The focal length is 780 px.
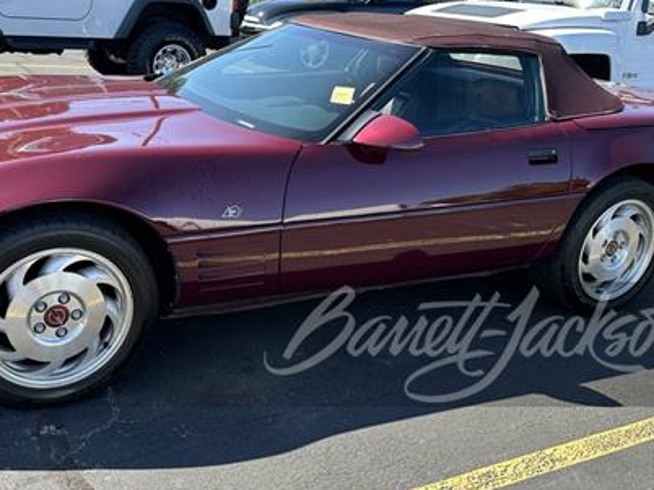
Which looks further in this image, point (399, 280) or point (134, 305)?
point (399, 280)

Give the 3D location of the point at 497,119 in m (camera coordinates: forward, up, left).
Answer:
(3.73, 0.59, -0.79)

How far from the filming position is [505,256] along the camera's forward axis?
380 centimetres

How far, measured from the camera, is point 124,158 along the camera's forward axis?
277cm

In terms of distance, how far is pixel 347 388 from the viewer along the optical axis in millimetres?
3253

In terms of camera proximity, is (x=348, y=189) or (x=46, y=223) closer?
(x=46, y=223)

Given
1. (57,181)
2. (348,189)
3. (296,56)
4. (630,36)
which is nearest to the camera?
(57,181)

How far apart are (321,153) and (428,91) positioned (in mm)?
694

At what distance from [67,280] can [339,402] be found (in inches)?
45.8

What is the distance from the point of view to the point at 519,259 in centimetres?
389

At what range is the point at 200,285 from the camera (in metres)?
2.98

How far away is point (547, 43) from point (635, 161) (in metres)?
0.74

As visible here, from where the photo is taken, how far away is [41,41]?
804cm

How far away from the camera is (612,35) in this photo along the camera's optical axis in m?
7.77

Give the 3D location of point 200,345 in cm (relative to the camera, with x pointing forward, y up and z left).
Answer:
(343, -44, 55)

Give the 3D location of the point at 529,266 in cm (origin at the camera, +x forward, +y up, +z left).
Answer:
(406, -10, -101)

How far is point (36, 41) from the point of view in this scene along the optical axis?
8.02 meters

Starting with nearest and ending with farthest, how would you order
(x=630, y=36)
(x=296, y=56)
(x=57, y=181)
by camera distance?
(x=57, y=181) < (x=296, y=56) < (x=630, y=36)

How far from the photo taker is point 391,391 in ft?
10.8

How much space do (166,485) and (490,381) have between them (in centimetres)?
155

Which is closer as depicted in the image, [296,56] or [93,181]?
[93,181]

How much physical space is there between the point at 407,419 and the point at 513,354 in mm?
857

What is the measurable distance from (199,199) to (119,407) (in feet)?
2.72
